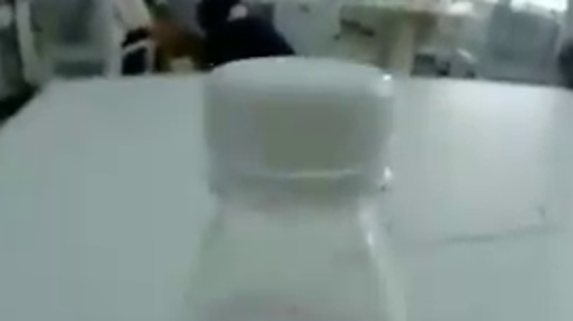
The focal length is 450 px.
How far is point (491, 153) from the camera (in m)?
0.602
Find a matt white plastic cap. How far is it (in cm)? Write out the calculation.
Location: (299, 127)
Edge pixels: (206, 122), (390, 132)
Size in pixels = √((390 − 206)² + (132 − 122)²) = 184 px
Actual size ≈ 2.9 cm
Distance = focal length × actual size / size in pixels = 450 × 2.9 / 184 = 7.1 cm
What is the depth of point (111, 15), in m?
2.036
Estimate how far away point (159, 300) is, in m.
0.315
